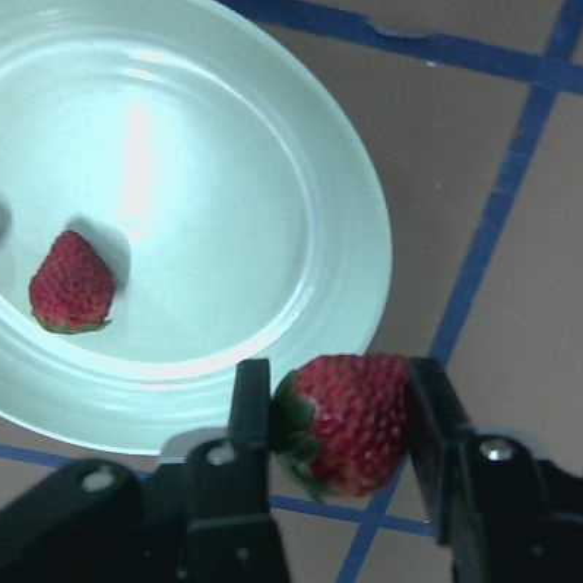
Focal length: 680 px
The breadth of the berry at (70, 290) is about three centimetres.
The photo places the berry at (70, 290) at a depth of twenty-five centimetres.
